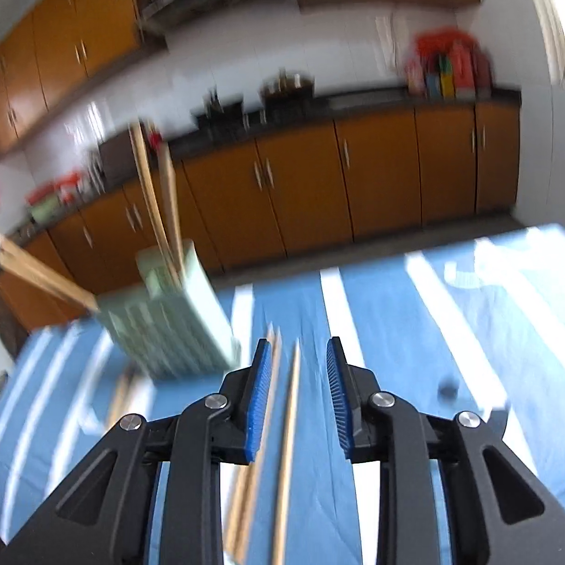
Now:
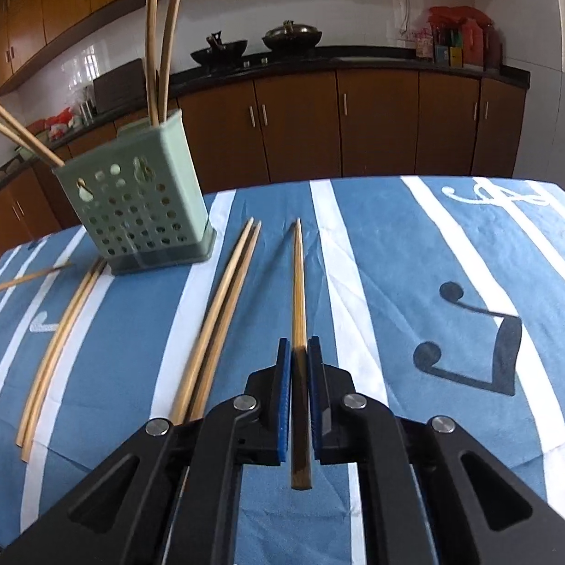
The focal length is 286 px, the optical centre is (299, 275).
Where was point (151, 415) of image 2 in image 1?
hidden
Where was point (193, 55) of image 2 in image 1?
[192, 114]
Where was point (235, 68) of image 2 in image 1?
[235, 126]
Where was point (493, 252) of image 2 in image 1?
[489, 341]
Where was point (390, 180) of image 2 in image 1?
[395, 269]
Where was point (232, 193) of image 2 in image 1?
[250, 293]
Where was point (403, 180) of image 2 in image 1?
[407, 268]
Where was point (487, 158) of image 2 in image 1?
[491, 188]
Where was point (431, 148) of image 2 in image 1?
[435, 188]
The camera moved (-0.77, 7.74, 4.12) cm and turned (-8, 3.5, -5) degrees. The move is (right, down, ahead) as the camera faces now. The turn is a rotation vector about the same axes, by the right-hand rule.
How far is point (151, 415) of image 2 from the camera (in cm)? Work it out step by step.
Match in image 1: hidden, so can't triangulate
Depth ≈ 16.2 cm
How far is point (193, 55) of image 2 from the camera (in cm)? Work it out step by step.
Match in image 1: (192, 114)
Lens distortion: too large to triangulate
Depth ≈ 108.8 cm
